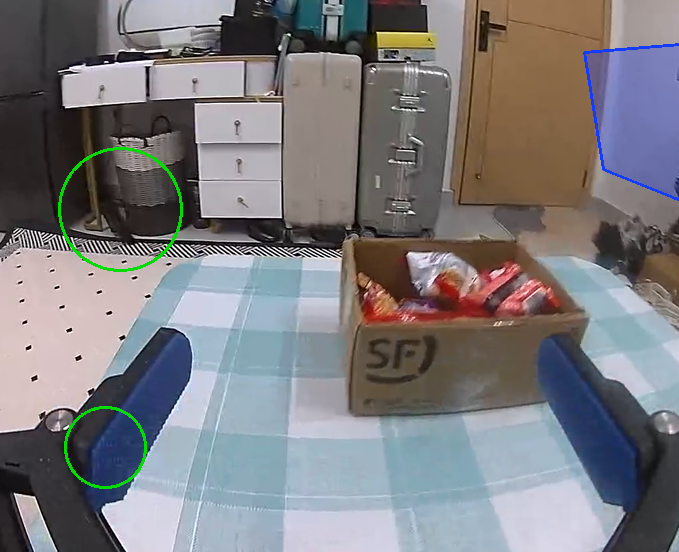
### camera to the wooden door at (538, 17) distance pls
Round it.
Around 2.0 m.

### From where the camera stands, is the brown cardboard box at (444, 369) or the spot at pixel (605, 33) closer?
The brown cardboard box at (444, 369).

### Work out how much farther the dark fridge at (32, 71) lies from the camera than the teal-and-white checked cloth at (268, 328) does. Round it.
Around 0.9 m.

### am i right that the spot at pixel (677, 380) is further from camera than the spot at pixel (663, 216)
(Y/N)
N.

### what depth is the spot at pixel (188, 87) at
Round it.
Around 1.7 m.

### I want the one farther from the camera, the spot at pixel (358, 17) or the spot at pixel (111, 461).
The spot at pixel (358, 17).

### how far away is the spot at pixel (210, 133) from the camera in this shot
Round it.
Around 1.8 m.

